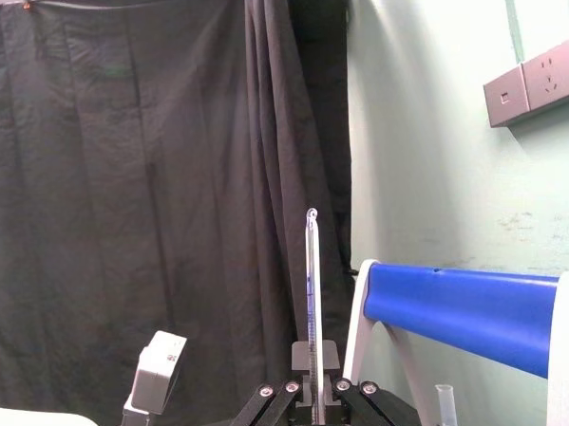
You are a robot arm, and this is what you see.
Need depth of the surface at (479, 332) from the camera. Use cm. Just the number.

31

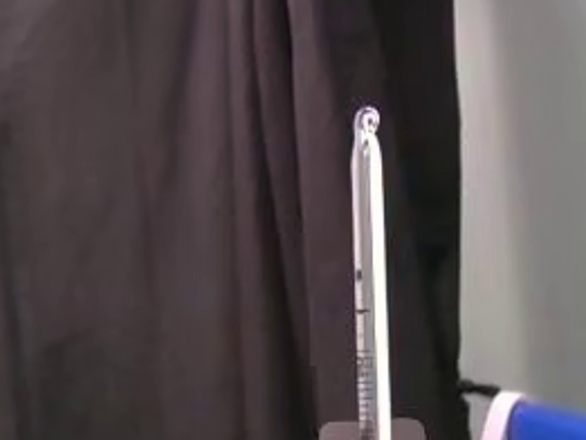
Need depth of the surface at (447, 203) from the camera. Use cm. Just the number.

121

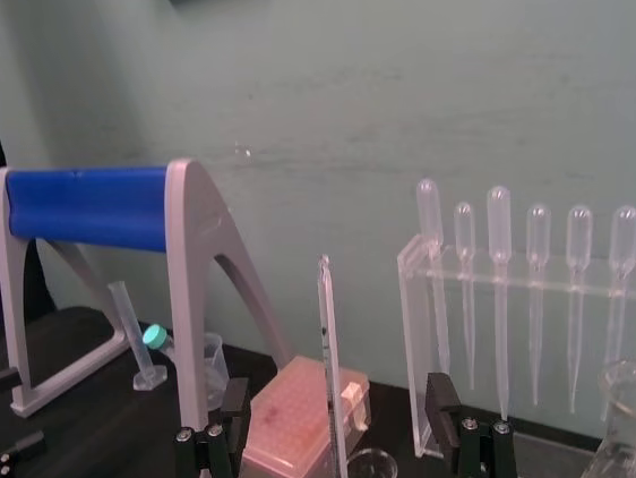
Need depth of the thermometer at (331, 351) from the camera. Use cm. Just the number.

18

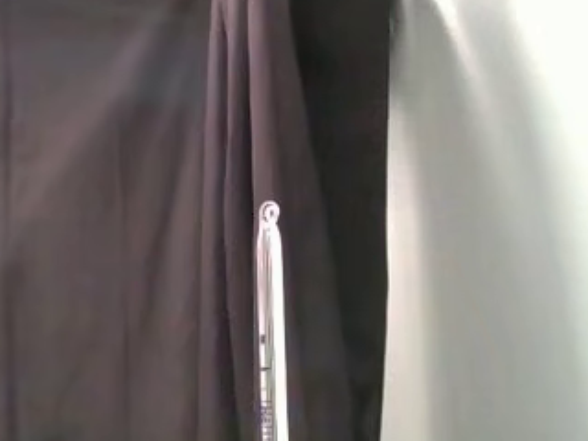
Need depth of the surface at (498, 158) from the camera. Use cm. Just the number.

109

